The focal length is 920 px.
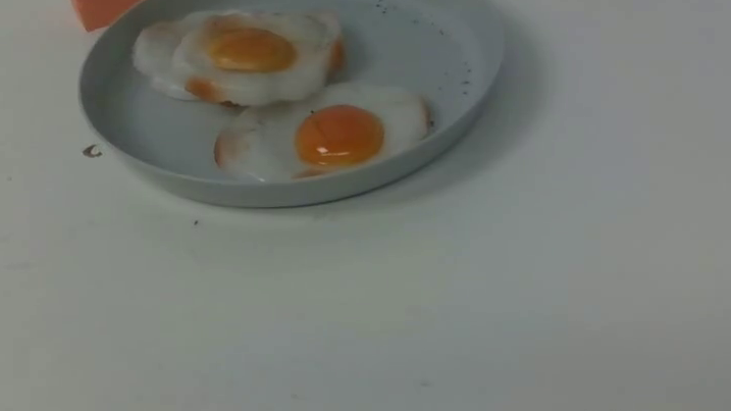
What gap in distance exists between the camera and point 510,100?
40.9 centimetres

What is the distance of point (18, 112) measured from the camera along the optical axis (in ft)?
1.427

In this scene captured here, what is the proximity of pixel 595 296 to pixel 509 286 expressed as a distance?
3.0 centimetres

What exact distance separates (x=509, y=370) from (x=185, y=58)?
210 millimetres

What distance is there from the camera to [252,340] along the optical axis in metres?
0.317

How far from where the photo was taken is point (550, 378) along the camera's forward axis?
295 mm

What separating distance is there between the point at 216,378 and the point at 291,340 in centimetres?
2.9

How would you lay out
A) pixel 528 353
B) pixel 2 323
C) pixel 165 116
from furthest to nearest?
pixel 165 116
pixel 2 323
pixel 528 353

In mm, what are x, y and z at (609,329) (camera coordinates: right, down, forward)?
(81, 41, 308)

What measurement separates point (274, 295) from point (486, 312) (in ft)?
0.250

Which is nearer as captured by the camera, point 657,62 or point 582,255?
point 582,255

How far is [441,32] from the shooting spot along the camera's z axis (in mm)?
450

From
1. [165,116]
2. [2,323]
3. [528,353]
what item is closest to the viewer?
[528,353]

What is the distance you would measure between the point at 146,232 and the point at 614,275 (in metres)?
0.178

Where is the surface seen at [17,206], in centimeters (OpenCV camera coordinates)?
(-14.4, 0.0, 38.2)

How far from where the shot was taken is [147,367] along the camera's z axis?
31.1cm

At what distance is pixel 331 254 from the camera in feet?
1.135

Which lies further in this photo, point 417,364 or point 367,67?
point 367,67

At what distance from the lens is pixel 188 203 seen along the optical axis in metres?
0.375

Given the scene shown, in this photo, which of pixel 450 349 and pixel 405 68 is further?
pixel 405 68

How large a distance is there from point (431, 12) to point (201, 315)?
0.209 m

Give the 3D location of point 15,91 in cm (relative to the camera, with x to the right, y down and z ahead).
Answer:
(-16.9, -5.5, 44.9)

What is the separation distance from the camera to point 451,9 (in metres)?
0.454
